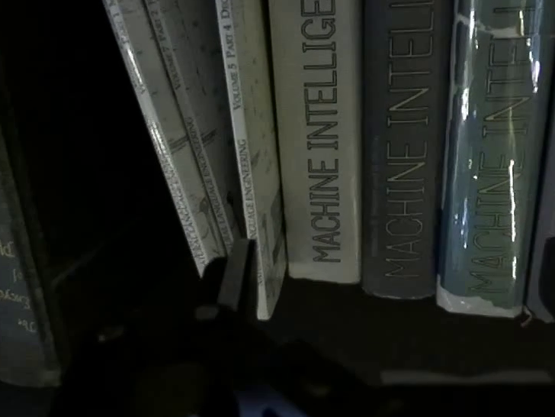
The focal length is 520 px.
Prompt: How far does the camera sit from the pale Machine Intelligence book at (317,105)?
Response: about 9.7in

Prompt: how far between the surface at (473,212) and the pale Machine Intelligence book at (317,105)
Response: about 3.6in

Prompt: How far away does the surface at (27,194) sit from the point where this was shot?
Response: about 9.0in

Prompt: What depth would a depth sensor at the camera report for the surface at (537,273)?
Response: about 10.1in

